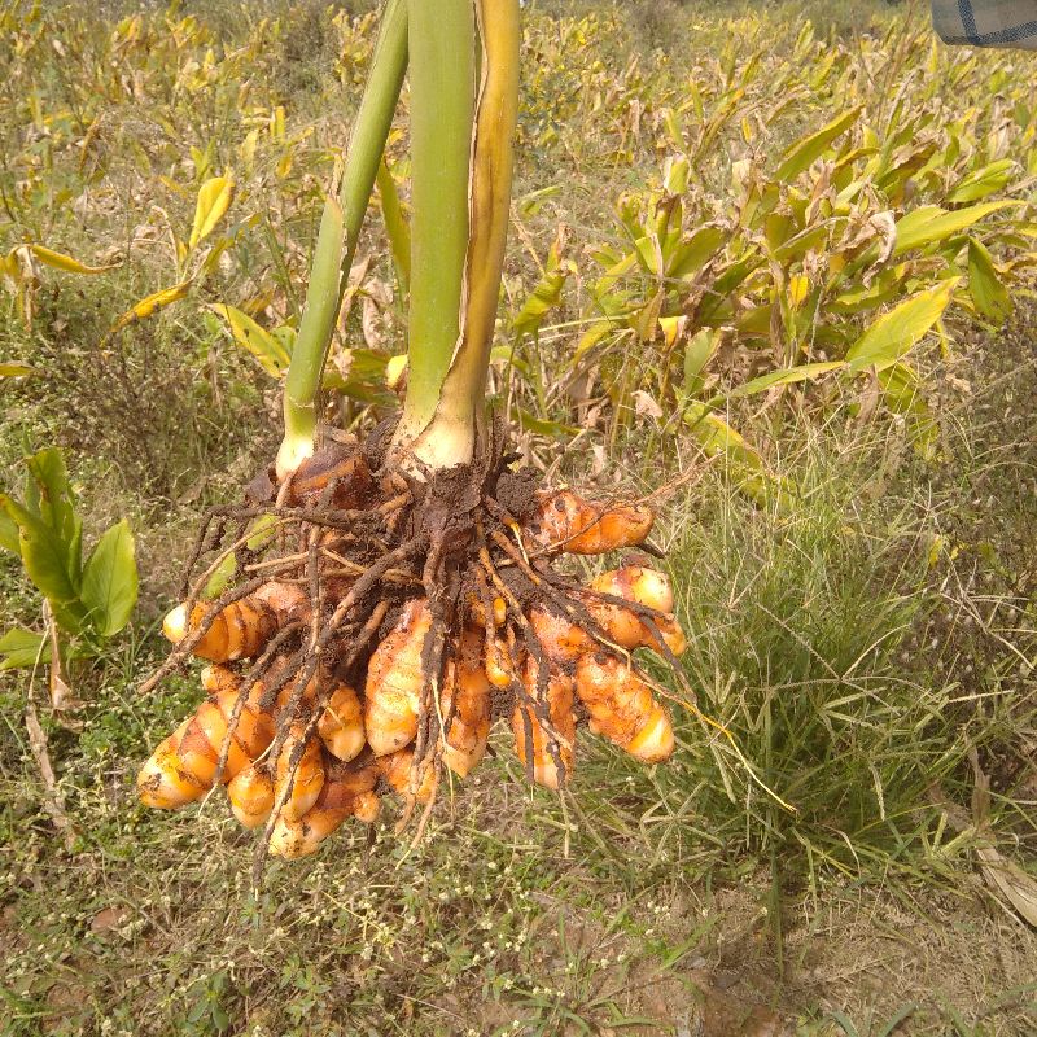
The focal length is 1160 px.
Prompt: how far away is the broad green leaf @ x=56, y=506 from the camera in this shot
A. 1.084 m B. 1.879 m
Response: A.

